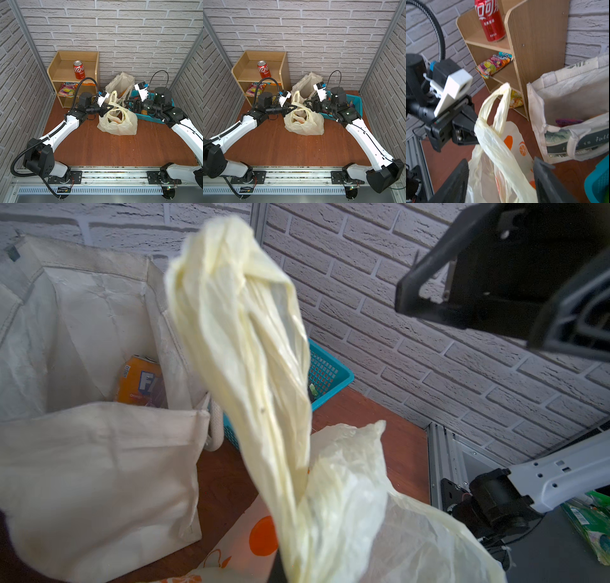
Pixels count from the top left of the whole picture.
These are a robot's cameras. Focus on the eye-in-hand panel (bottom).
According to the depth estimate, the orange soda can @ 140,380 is 33.8 centimeters from the camera.
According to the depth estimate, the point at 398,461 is 54.3 centimeters from the camera.
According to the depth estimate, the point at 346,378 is 52.6 centimeters from the camera.
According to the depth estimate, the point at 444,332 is 57.0 centimeters from the camera.
